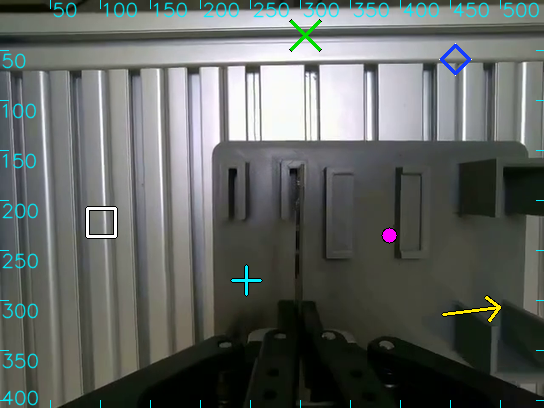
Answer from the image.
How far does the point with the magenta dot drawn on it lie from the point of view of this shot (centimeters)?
21.8
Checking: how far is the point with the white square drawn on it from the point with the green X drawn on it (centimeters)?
18.9
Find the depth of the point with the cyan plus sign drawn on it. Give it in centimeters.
22.0
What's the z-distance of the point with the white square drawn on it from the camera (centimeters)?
22.8
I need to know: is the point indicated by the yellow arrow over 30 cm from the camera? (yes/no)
no
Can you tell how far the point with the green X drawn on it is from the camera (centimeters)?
22.6
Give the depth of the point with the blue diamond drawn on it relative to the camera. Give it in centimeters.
22.3
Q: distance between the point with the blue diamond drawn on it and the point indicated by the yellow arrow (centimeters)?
16.9
